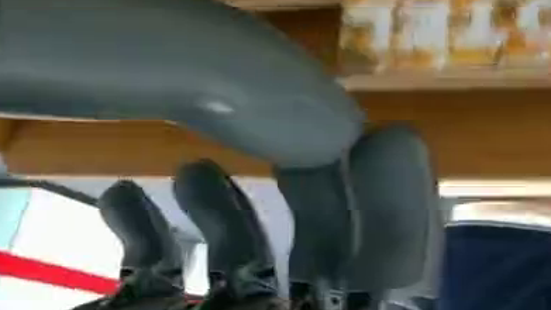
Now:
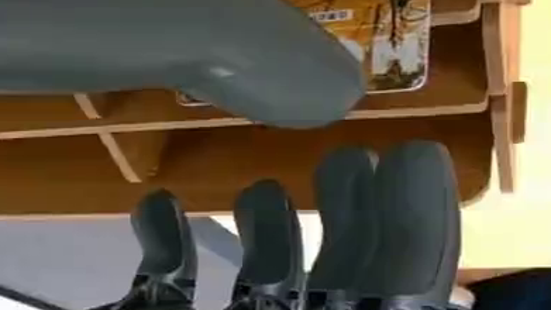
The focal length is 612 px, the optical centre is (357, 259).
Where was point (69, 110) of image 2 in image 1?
hidden
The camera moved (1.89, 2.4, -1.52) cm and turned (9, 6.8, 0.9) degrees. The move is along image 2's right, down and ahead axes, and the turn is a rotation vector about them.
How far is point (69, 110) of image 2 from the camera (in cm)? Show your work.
Match in image 1: hidden, so can't triangulate
Estimated depth ≈ 19.2 cm
